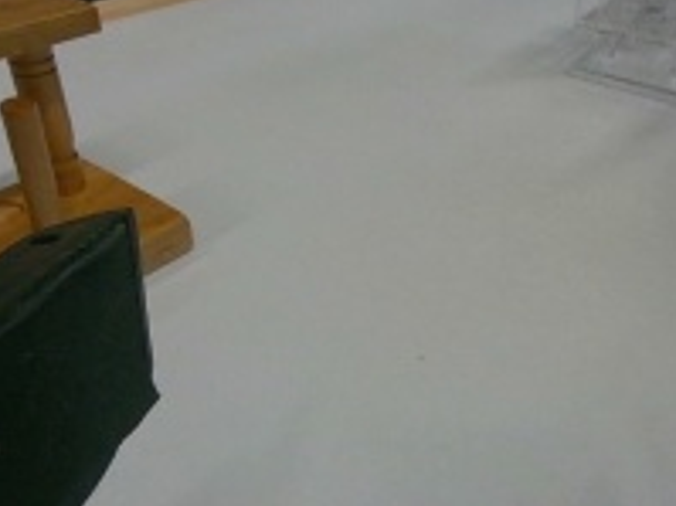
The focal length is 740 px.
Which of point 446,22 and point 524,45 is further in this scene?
point 446,22

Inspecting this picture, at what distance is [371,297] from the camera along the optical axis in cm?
26.1

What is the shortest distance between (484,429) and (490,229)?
10.3cm

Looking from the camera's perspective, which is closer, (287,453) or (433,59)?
(287,453)

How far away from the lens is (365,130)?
1.191 ft

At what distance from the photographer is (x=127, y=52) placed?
0.443m

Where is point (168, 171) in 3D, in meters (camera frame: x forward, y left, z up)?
(0.332, 0.072, 0.036)

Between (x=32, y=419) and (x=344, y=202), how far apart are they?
9.60 inches

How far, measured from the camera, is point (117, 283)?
0.084 meters

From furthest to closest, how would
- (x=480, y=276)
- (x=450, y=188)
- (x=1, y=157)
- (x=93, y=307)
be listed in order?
1. (x=1, y=157)
2. (x=450, y=188)
3. (x=480, y=276)
4. (x=93, y=307)

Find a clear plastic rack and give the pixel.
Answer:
(670, 62)

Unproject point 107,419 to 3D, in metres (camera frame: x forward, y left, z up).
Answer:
(0.082, 0.024, -0.017)

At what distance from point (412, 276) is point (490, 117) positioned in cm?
14.1

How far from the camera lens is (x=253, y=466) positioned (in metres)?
0.206

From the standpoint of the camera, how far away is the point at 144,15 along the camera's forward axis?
1.634ft

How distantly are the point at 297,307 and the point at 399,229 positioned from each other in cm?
5.9

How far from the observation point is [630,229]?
291 mm

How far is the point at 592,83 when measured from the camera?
409 millimetres
